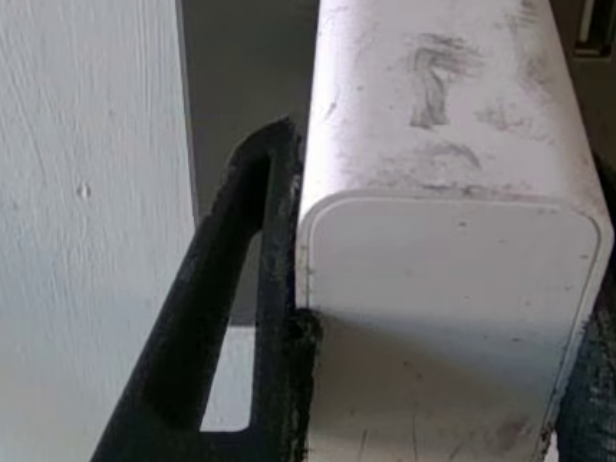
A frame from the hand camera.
Operator: how far apart the surface at x=244, y=452 and the adapter at x=447, y=138
Tell me briefly.
Robot: About 38 mm apart.
Operator: Would the adapter at x=447, y=138 be more than 40 mm from the camera in this shot? True or false?
Robot: True.
Operator: What distance is the surface at x=2, y=324 from the camera at? Tell me briefly.
Robot: Roughly 186 mm.
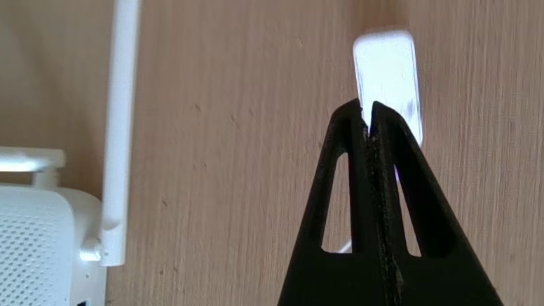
Operator: how far apart the surface at x=22, y=240 and the surface at x=308, y=116
Tell me briefly.
Robot: About 188 mm apart.
Operator: Would the surface at x=530, y=166 be more than 470 mm from the camera in this shot? True or false?
Robot: False.
Operator: What distance is the surface at x=540, y=217 from the camera at? Tell me briefly.
Robot: Roughly 228 mm.
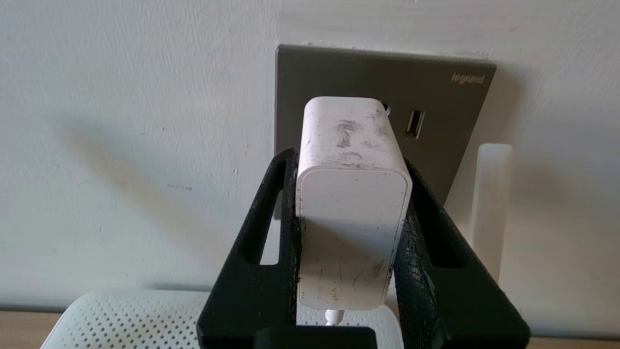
Operator: how far apart the dark grey wall socket at x=439, y=106 and the white adapter at x=350, y=203
Tell me briefly.
Robot: About 81 mm apart.
Operator: Would the white router at x=127, y=322 be more than 400 mm from the camera in this shot? True or false?
Robot: False.
Operator: What distance is the white adapter at x=350, y=203 from the camera at? Tell me briefly.
Robot: Roughly 96 mm.
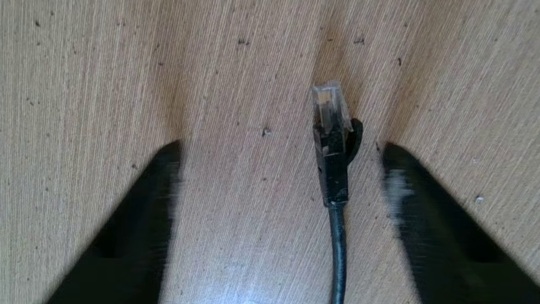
Operator: how far apart the surface at x=191, y=260 and the surface at x=249, y=4
Tell me briefly.
Robot: About 89 mm apart.
Operator: Would the surface at x=191, y=260 be more than 50 mm from the camera in this shot? True or false?
Robot: True.
Operator: What distance is the surface at x=182, y=133 from the camera at? Tell me briefly.
Robot: Roughly 108 mm.
